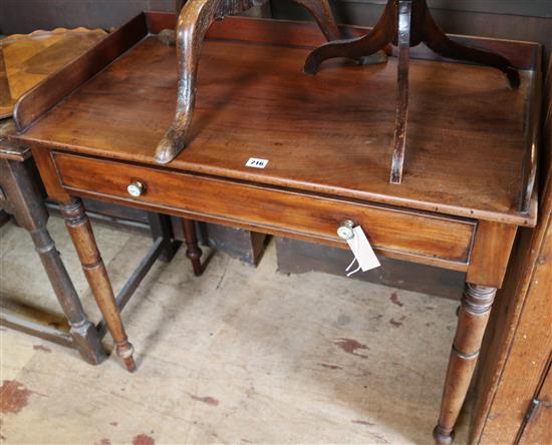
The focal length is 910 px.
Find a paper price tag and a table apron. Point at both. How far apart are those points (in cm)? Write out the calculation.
Paper price tag: pixel (361, 252), depth ≈ 153.0 cm
Table apron: pixel (272, 208), depth ≈ 157.5 cm
Difference across the image ≈ 16.8 cm
Depth difference = 157.5 - 153.0 = 4.5 cm
Straight-line distance = sqrt(difference across the image^2 + depth difference^2) = sqrt(16.8^2 + 4.5^2) = 17.4 cm
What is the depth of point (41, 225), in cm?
190.5
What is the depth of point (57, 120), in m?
1.70
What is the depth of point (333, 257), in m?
2.33
